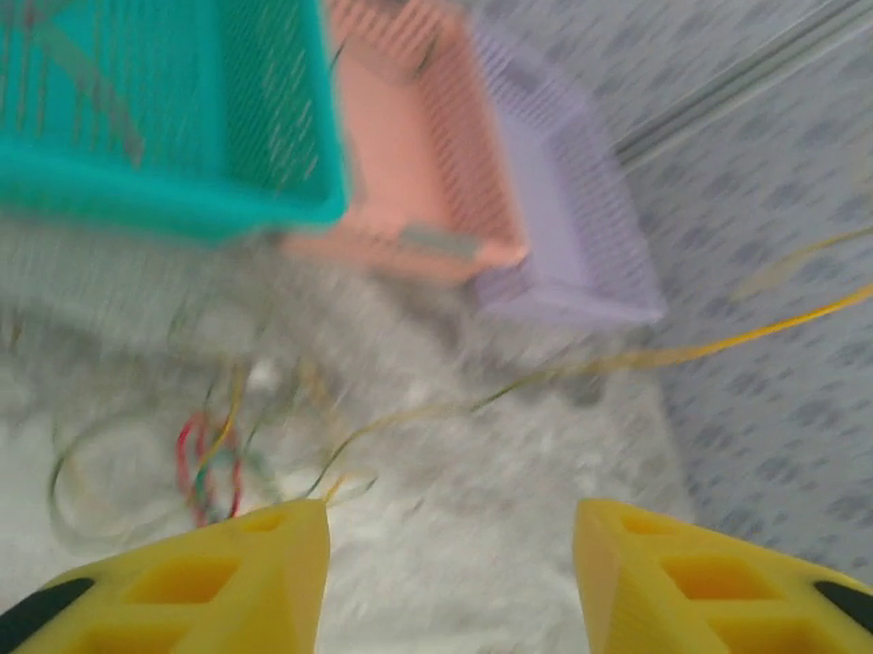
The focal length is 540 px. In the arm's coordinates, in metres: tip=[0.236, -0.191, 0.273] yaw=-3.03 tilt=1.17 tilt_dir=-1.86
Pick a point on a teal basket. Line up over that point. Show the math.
Teal basket: at (165, 116)
Going straight down, the gripper lands at: (88, 609)
Error right in the picture ≈ -0.055 m, after correcting for the viewing angle (in raw pixels, the point is right of the landing spot)
Error up in the picture ≈ 0.299 m
Picture right, in the arm's axes = (cos(yaw), sin(yaw)) = (cos(-3.03), sin(-3.03)) = (-0.994, -0.111)
Picture up, in the arm's axes = (-sin(yaw), cos(yaw)) = (0.111, -0.994)
Move = error right · picture right + error up · picture up = -0.055 · (-0.994, -0.111) + 0.299 · (0.111, -0.994) = (0.088, -0.291) m
Target = tip + move = (0.236, -0.191) + (0.088, -0.291) = (0.324, -0.482) m
Length of the move = √(0.088² + (-0.291)²) = 0.304 m
Lined up already (within 0.02 m)? 0.304 ≥ 0.02, so no
